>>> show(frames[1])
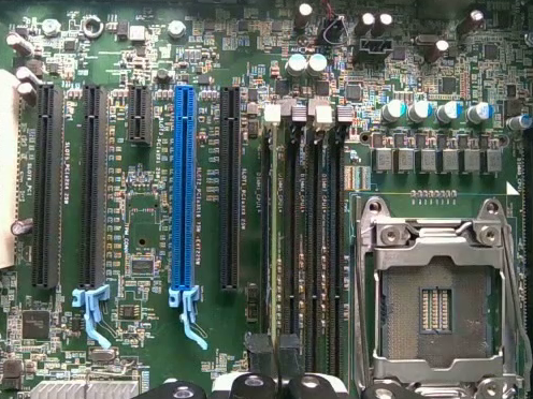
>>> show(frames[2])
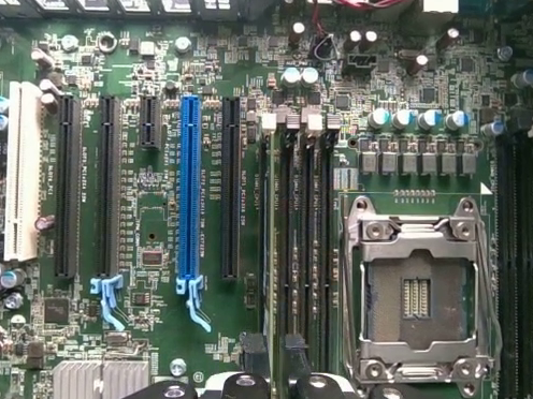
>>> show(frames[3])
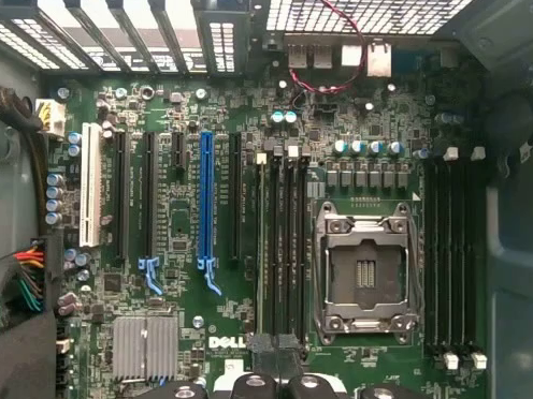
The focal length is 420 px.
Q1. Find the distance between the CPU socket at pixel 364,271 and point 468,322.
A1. 86mm

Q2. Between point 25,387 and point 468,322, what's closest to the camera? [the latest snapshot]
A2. point 25,387

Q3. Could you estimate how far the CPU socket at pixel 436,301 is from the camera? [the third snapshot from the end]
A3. 200mm

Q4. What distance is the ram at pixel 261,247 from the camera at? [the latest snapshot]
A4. 311mm

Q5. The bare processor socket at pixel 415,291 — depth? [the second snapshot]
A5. 223mm

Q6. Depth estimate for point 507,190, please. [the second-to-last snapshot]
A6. 226mm

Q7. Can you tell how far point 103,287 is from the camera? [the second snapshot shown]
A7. 199mm

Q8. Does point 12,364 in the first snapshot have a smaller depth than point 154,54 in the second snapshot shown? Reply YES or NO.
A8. YES

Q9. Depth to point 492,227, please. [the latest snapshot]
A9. 321mm

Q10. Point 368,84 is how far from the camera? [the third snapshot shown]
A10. 318mm

